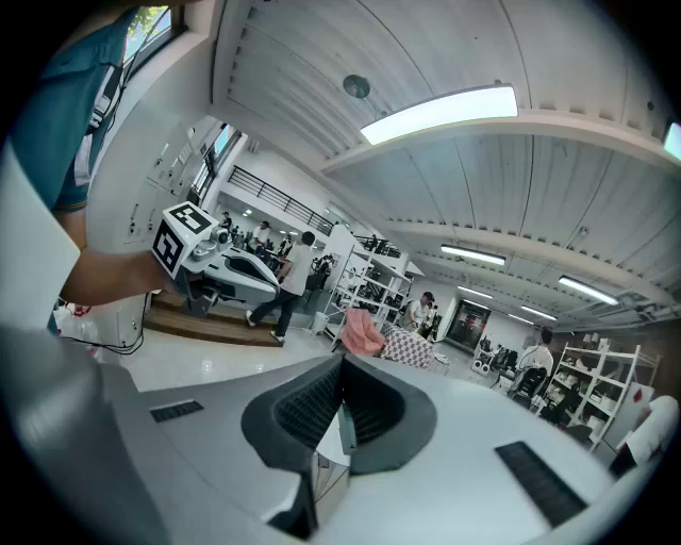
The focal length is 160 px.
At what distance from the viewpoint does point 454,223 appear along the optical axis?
3435 millimetres

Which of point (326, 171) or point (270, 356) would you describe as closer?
point (270, 356)

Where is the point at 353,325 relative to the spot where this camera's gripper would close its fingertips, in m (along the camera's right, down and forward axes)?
(0.260, 1.058, 3.455)

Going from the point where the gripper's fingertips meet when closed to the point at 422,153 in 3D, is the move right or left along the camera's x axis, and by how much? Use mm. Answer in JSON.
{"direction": "right", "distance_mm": 1294}

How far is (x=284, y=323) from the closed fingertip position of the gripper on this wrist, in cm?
323.1

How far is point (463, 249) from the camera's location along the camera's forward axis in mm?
3484

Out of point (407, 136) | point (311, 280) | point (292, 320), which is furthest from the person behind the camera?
point (311, 280)

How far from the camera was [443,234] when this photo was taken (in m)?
3.722

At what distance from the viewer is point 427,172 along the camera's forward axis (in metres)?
2.412

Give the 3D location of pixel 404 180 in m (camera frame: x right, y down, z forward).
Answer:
(1.273, -1.965, 2.895)

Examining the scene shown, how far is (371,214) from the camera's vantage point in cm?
480.5

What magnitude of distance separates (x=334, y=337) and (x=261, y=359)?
214.1 centimetres

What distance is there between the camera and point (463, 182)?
85.47 inches

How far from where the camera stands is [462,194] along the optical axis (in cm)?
243.8

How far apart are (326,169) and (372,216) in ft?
7.193

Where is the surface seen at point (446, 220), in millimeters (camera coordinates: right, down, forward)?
(2624, -1404, 3551)

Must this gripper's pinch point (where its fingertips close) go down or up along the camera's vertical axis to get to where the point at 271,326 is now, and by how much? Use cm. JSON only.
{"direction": "down", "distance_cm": 100.4}

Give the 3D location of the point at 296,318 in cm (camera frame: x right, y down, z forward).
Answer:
(-120.9, 111.1, 404.3)

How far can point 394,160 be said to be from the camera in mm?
2485

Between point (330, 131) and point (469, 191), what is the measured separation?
276.0 cm

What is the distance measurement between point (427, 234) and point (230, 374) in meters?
5.195

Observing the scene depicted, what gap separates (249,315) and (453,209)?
479.0 cm

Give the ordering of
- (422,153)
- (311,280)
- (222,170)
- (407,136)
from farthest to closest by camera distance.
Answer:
(222,170) → (311,280) → (422,153) → (407,136)

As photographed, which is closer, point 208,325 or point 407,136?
point 407,136

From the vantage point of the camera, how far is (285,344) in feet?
10.053

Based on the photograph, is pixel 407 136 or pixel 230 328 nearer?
pixel 407 136

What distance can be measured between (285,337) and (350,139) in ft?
13.676
